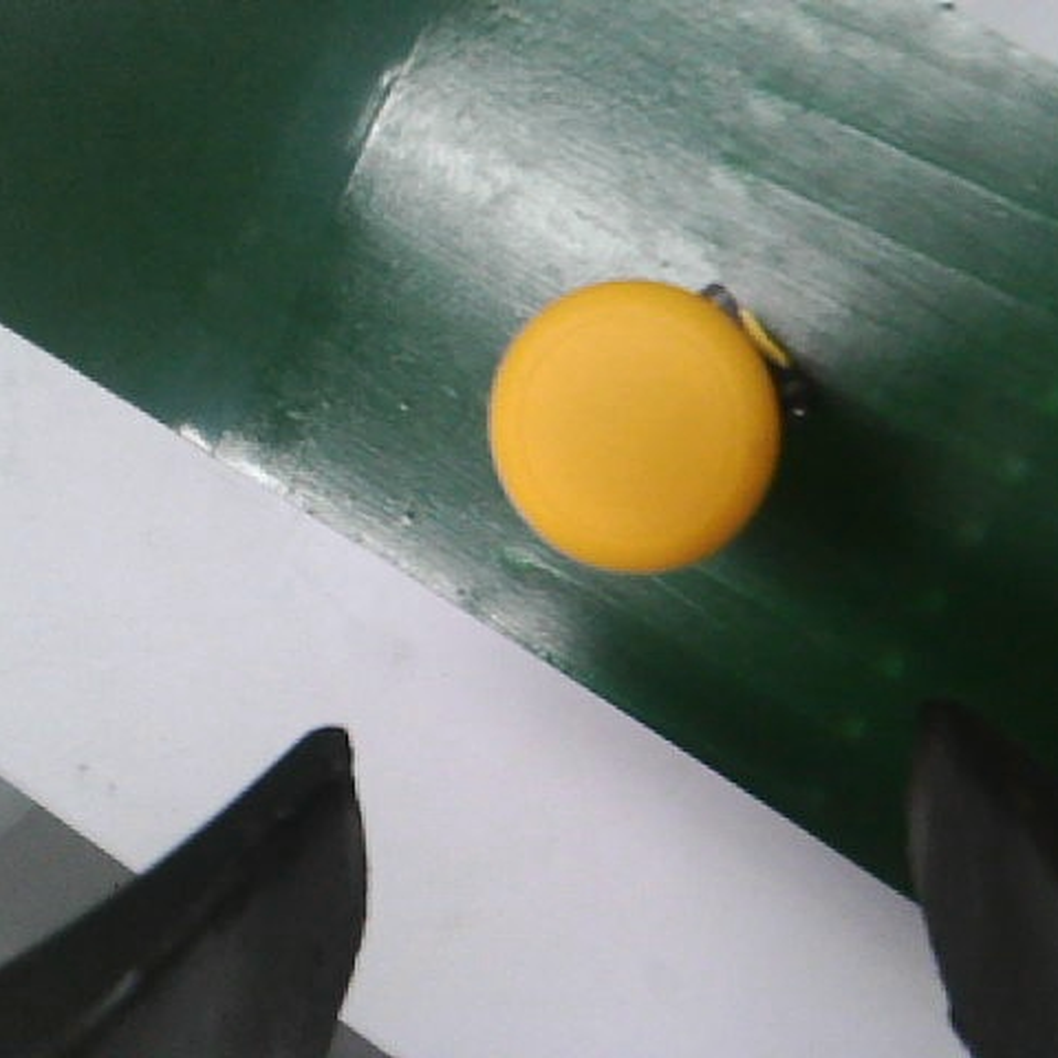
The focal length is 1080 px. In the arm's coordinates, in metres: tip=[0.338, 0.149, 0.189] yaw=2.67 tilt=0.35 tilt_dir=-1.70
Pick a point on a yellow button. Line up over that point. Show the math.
Yellow button: pixel (633, 413)
Where the gripper would land: (709, 646)
Offset right in the picture ≈ -0.004 m
Offset up in the picture ≈ 0.043 m
Picture right, in the arm's axes = (cos(yaw), sin(yaw)) = (cos(2.67), sin(2.67)) = (-0.891, 0.454)
Picture up, in the arm's axes = (-sin(yaw), cos(yaw)) = (-0.454, -0.891)
Move = offset right * picture right + offset up * picture up = -0.004 * (-0.891, 0.454) + 0.043 * (-0.454, -0.891) = (-0.016, -0.040) m
Target = tip + move = (0.338, 0.149) + (-0.016, -0.040) = (0.322, 0.109) m
Distance to move = sqrt((-0.016)^2 + (-0.040)^2) = 0.043 m
Lined up to begin with (within 0.02 m)? 0.043 >= 0.02, so no
